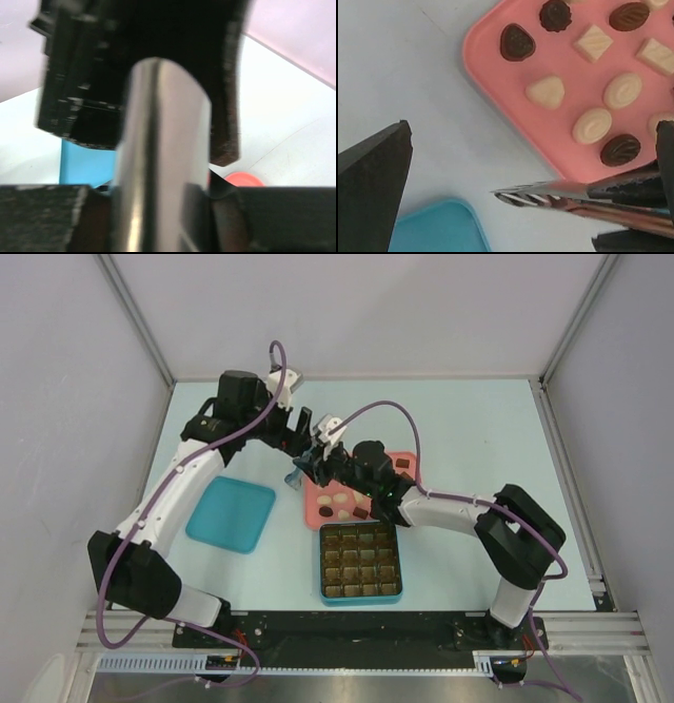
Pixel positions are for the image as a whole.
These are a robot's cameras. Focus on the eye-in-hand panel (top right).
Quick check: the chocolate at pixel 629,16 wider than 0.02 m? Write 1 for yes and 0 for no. 1
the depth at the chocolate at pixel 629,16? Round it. 0.37 m
